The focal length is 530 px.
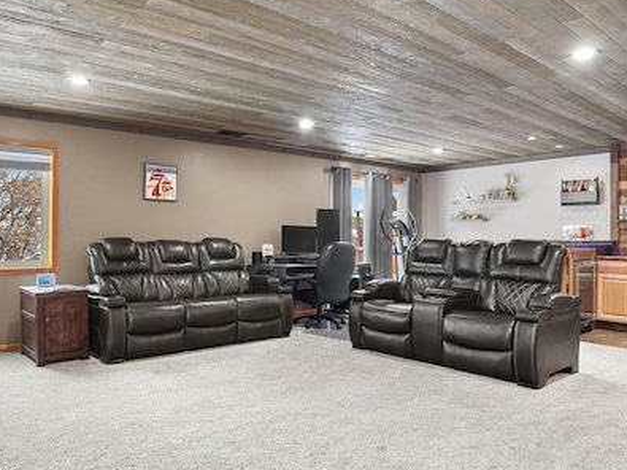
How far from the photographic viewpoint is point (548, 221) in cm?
820

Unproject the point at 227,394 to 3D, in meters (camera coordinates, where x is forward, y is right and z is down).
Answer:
(3.67, -0.61, 1.12)

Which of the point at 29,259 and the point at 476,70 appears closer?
the point at 476,70

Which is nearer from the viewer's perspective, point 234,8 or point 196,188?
point 234,8

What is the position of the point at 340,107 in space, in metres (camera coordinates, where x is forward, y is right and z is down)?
(5.22, 0.25, -1.24)

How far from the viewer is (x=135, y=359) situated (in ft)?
15.3

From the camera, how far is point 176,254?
574 cm

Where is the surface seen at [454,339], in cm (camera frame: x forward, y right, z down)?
(444, 115, 85)

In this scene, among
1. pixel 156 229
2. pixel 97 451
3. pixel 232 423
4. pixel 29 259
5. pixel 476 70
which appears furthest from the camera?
pixel 156 229

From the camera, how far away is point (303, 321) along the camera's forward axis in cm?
686

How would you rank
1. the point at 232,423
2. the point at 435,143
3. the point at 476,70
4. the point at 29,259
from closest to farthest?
the point at 232,423
the point at 476,70
the point at 29,259
the point at 435,143

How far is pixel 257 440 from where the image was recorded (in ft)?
9.33

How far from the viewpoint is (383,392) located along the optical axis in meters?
3.78

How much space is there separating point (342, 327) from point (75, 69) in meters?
4.18

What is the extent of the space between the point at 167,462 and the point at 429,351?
8.85ft

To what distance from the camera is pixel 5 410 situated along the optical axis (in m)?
3.23

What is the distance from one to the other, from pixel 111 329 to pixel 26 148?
6.89 feet

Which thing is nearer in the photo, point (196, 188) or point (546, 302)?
point (546, 302)

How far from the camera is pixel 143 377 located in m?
4.09

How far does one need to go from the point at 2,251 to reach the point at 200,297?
2.02 m

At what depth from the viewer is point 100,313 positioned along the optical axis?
4.64m

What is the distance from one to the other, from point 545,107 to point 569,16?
2289mm

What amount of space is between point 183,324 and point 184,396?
142 cm
